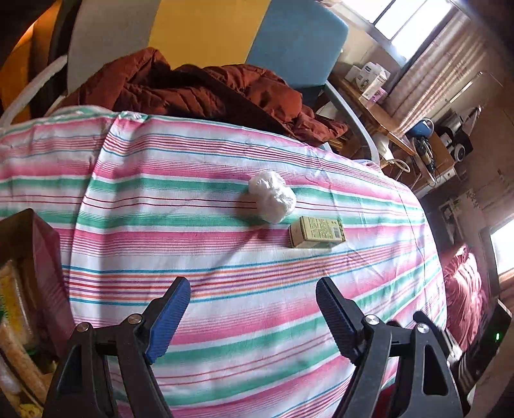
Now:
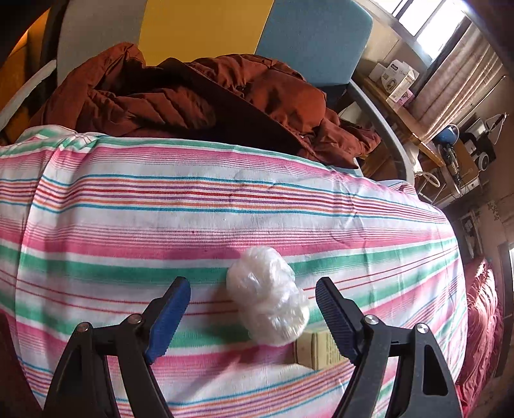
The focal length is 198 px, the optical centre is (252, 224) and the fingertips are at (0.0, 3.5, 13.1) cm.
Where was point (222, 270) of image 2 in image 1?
[244, 185]
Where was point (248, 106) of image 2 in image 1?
[248, 102]
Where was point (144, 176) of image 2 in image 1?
[191, 136]
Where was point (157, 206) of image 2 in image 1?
[202, 152]
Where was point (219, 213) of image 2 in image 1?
[239, 158]
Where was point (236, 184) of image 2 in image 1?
[247, 145]
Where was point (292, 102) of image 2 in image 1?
[278, 100]
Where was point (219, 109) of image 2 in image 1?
[228, 104]
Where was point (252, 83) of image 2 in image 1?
[250, 86]
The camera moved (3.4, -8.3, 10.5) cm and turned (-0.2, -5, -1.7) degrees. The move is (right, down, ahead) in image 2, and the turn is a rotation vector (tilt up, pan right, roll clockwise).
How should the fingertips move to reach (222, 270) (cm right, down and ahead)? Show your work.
In image 1: (244, 185)
Lens distortion: small
With the camera's turn undone = (244, 185) rotated by (0.2, 5, 1.7) degrees = (262, 184)
Shift in y = 184 - 270 = -86 px
Pixels from centre = 184 - 224 = -40 px
Depth = (focal length * move down - pixels from centre * move ahead) / shift = (198 * (-8.3) - (-40) * 10.5) / (-86) = (-1643.4 - (-420)) / (-86) = -1223.4 / (-86) = 14.2 cm
Right of the camera = (x - centre x) * depth / focal length = (222 - 252) * 14.2 / 198 = -2.2 cm
Down from the camera = (y - centre y) * depth / focal length = (270 - 224) * 14.2 / 198 = 3.3 cm
Offset = (right, down, depth) - fingertips = (-2.2, 3.3, 14.2) - (0.0, 3.5, 13.1) = (-2.2, -0.2, 1.1) cm
Would closing now pinch that exact spot? maybe
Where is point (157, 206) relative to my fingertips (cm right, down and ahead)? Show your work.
In image 1: (202, 152)
Lens distortion: small
With the camera's turn undone = (202, 152) rotated by (0.2, 5, 1.7) degrees = (222, 151)
Shift in x = 222 - 157 = 65 px
Pixels from centre = 222 - 252 = -30 px
Depth = (focal length * move right - pixels from centre * move ahead) / shift = (198 * 3.4 - (-30) * 10.5) / 65 = (673.2 - (-315)) / 65 = 988.2 / 65 = 15.2 cm
Right of the camera ≈ -8.0 cm
Down from the camera ≈ -1.5 cm
Offset = (right, down, depth) - fingertips = (-8.0, -1.5, 15.2) - (0.0, 3.5, 13.1) = (-8.0, -5.0, 2.1) cm
Would closing now pinch that exact spot? no
